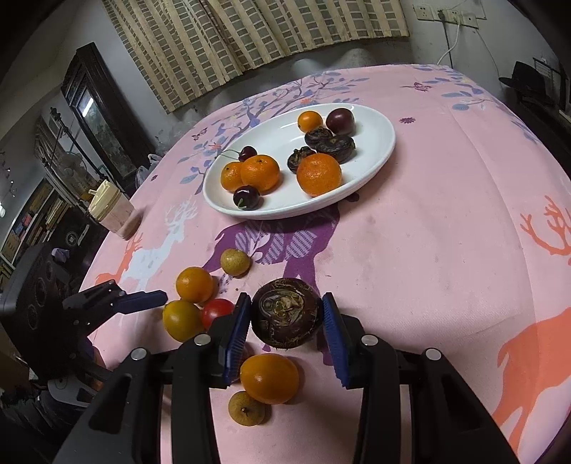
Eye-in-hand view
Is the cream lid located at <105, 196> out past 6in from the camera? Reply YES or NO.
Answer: YES.
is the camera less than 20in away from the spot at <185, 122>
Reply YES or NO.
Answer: NO.
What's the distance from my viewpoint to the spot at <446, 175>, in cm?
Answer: It's about 17.1cm away.
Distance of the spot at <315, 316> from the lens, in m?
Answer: Maybe 0.113m.
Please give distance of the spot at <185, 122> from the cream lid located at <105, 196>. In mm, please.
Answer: Around 1155mm.
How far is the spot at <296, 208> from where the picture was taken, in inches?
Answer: I'd say 7.0in.
